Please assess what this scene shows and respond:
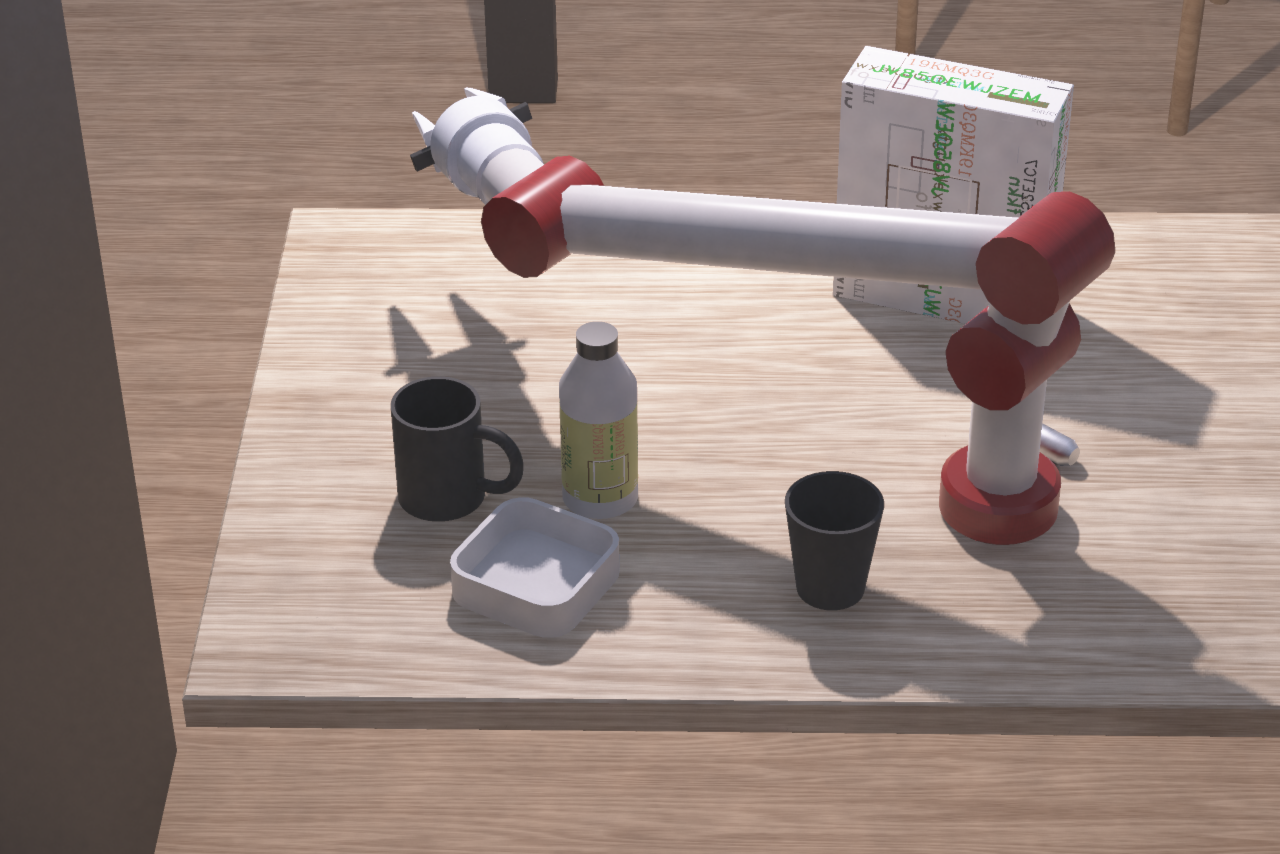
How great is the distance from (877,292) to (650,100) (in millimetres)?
1596

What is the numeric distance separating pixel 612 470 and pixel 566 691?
0.19m

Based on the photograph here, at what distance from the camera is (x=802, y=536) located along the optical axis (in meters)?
1.88

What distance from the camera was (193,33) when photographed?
391.9 centimetres

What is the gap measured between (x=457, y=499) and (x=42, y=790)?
18.25 inches

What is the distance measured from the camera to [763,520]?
200.5cm

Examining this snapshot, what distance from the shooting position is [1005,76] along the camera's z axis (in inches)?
83.16

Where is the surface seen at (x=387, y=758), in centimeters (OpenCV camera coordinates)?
(-25.4, 33.4, 274.9)

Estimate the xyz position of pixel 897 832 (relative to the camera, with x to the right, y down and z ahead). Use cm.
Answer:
(25.1, 39.6, 266.3)

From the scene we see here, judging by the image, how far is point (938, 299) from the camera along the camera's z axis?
7.199 ft

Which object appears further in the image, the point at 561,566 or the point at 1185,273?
the point at 1185,273

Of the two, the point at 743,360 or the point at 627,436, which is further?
the point at 743,360

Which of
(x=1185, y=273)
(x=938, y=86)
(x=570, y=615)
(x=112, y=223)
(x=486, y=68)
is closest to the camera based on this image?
(x=570, y=615)

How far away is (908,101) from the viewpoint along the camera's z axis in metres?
2.10

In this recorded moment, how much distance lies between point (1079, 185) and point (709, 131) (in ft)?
1.65

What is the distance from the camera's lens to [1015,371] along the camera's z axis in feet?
6.17

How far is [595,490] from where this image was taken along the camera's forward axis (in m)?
1.99
